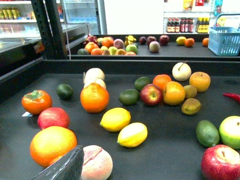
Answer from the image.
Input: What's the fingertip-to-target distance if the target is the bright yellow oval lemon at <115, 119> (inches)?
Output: 17 inches
